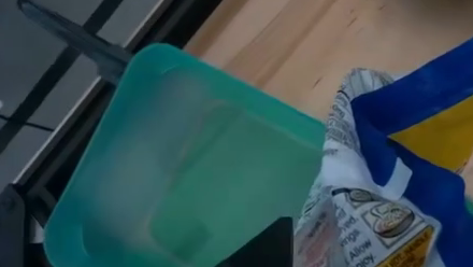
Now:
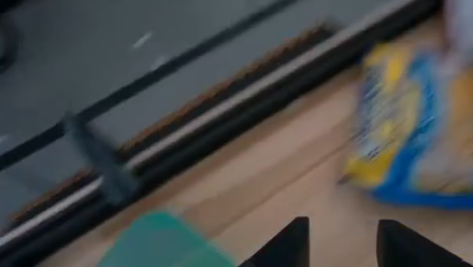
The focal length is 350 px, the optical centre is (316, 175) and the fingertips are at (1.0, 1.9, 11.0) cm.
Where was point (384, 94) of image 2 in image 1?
out of view
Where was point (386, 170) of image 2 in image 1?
out of view
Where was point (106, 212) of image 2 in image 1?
[112, 93]
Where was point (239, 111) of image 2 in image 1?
out of view
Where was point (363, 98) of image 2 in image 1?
out of view
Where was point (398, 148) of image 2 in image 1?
out of view
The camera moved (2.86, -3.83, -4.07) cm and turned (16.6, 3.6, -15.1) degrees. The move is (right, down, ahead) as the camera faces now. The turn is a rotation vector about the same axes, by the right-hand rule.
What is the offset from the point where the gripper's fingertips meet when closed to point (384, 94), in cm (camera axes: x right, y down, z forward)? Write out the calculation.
Same point in image 1: out of view, so can't triangulate
Estimated depth ~ 28.9 cm
Right of the camera = (x - centre x) * depth / focal length = (384 - 316) * 28.9 / 350 = 5.6 cm
Down from the camera = (y - centre y) * depth / focal length = (94 - 175) * 28.9 / 350 = -6.7 cm
From the fingertips = (right, down, depth) - fingertips = (5.6, -6.7, 28.9) - (1.0, 1.9, 11.0) = (4.6, -8.6, 17.9) cm
Is that point where the fingertips would close? no
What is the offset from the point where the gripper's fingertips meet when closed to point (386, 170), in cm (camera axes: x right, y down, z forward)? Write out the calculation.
Same point in image 1: out of view, so can't triangulate
Estimated depth ~ 26.2 cm
Right of the camera = (x - centre x) * depth / focal length = (386 - 316) * 26.2 / 350 = 5.2 cm
Down from the camera = (y - centre y) * depth / focal length = (170 - 175) * 26.2 / 350 = -0.4 cm
From the fingertips = (right, down, depth) - fingertips = (5.2, -0.4, 26.2) - (1.0, 1.9, 11.0) = (4.2, -2.3, 15.2) cm
Is that point where the fingertips would close? no
